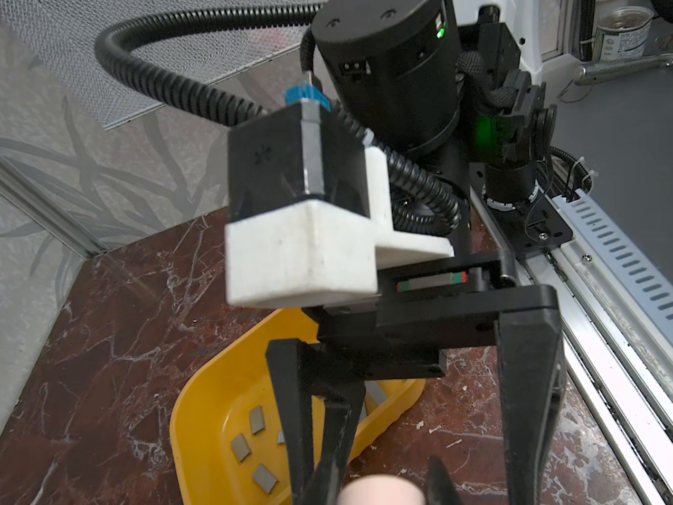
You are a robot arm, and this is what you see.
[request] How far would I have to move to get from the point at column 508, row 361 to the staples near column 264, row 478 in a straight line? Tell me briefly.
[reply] My estimate is 31.8 centimeters.
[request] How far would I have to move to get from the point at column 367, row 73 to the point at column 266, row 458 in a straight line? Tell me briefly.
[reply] My estimate is 35.2 centimeters.
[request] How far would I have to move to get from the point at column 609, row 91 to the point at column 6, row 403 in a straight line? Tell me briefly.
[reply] My estimate is 101.9 centimeters.
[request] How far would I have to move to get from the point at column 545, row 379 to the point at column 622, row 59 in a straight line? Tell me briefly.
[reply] My estimate is 67.1 centimeters.
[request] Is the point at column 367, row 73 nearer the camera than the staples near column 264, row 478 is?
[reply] Yes
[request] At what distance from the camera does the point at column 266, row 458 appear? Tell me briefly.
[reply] It's 36.5 centimeters away.
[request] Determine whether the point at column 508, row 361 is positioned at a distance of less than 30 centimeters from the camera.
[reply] Yes
